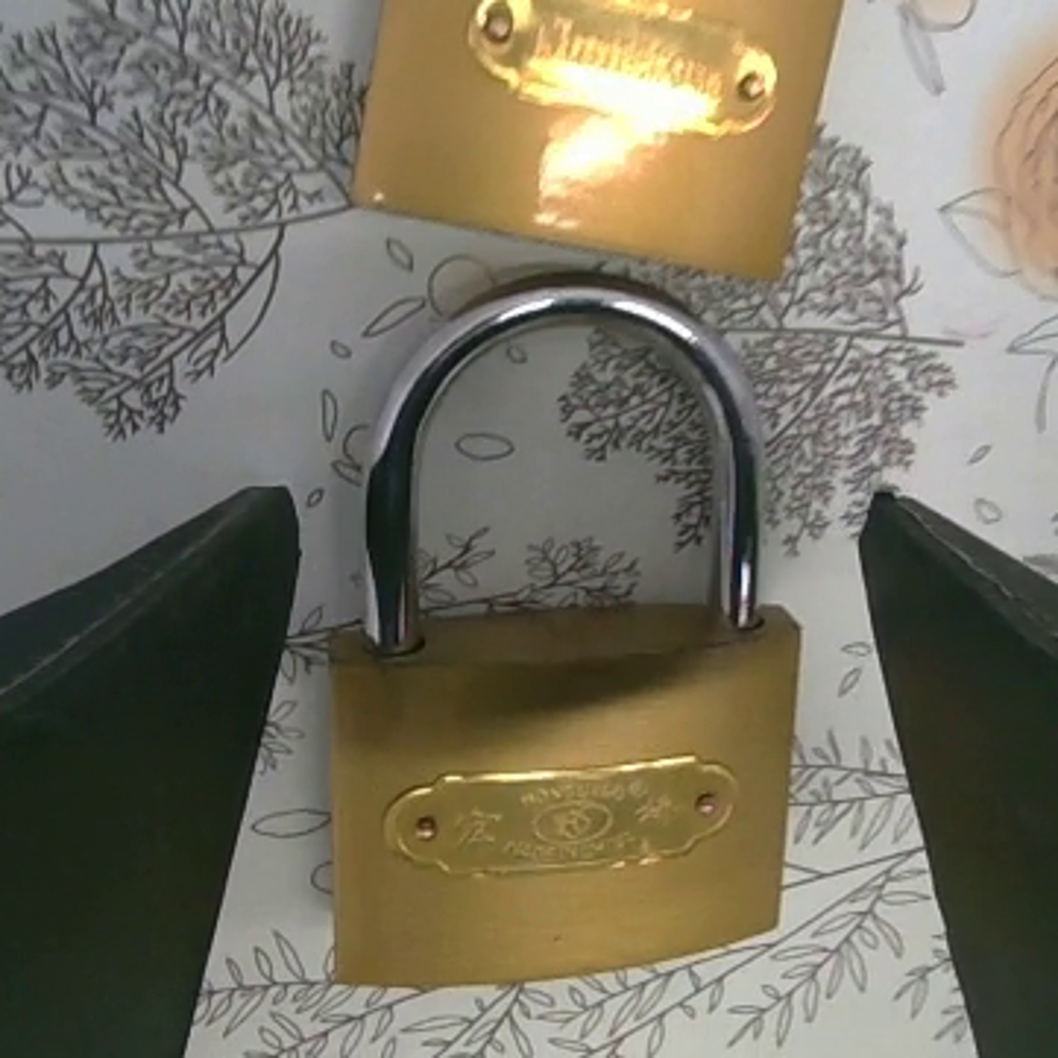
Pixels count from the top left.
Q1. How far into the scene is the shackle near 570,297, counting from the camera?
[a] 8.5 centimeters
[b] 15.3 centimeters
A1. b

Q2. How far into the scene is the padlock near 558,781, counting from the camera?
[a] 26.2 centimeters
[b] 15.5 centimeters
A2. b

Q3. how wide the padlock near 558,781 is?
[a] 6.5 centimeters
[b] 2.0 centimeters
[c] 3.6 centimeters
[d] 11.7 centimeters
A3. a

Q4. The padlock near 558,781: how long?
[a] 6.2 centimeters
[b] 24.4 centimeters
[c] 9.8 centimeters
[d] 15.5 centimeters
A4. c

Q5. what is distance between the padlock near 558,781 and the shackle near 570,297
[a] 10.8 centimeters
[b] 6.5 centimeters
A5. b

